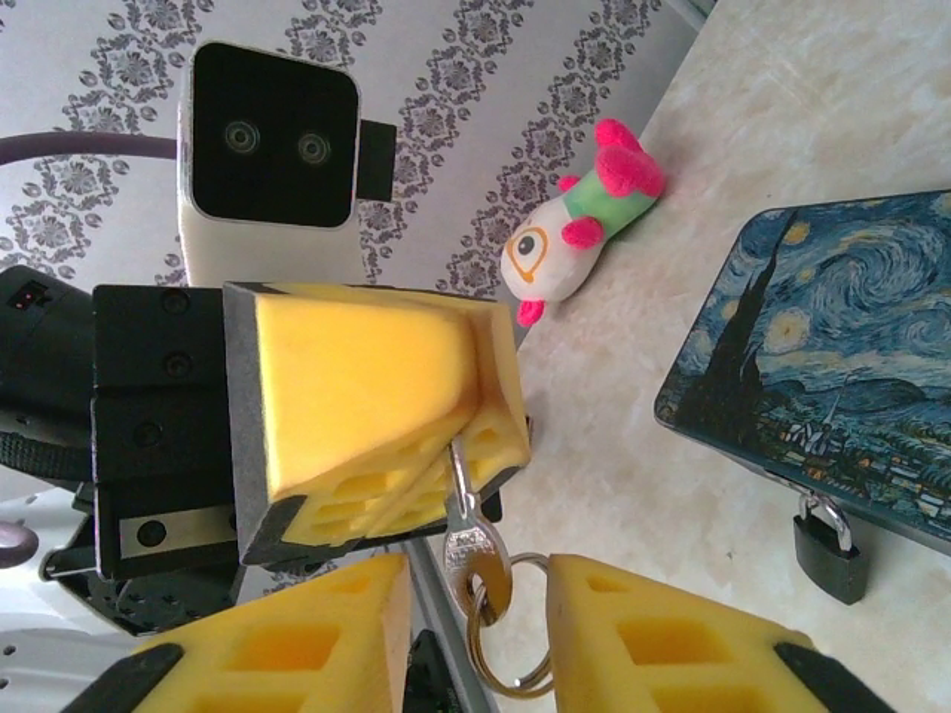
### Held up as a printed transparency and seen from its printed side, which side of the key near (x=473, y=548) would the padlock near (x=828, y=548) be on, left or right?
right

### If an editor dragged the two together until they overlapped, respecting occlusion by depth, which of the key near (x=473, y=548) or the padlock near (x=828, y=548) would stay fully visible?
the key

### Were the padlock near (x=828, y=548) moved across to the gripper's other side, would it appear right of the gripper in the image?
no

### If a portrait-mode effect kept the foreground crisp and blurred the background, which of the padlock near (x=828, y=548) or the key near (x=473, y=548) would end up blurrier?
the padlock

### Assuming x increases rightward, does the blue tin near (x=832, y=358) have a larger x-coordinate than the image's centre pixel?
yes

